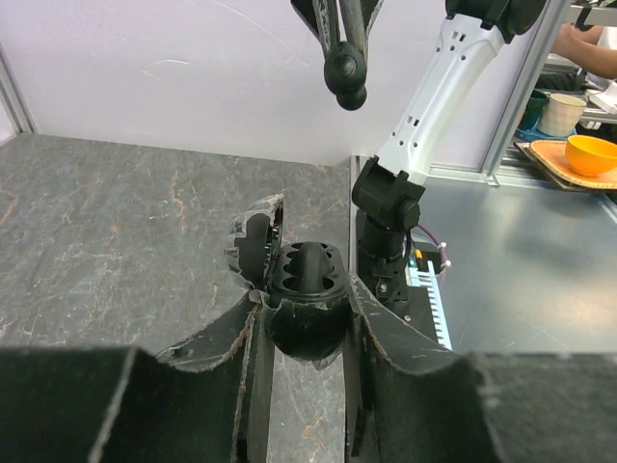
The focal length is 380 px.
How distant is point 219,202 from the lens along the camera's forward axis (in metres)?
0.662

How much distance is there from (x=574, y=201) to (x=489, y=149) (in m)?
0.199

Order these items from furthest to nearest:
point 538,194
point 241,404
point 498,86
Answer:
point 538,194, point 498,86, point 241,404

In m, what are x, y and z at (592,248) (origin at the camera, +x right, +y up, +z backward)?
(0.481, -0.026, -0.646)

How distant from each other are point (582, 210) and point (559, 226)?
3.82 inches

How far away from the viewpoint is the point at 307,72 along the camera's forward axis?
71.9cm

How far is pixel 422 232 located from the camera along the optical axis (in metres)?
0.639

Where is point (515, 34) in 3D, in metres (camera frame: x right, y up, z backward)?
(0.228, 0.225, -0.423)

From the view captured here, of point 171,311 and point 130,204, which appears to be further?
point 130,204

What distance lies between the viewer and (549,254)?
624 millimetres

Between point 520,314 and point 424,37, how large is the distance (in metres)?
0.493

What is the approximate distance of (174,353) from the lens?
7.4cm

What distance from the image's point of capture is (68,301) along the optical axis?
1.556ft

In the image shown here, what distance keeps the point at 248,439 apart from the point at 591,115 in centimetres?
134.7

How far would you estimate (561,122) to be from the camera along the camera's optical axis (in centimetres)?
93.0

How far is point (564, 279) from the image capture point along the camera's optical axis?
580 mm

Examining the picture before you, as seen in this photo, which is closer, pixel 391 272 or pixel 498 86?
pixel 391 272

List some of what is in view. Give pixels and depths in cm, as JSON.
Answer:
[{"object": "open charging case", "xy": [308, 272], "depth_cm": 13.1}]
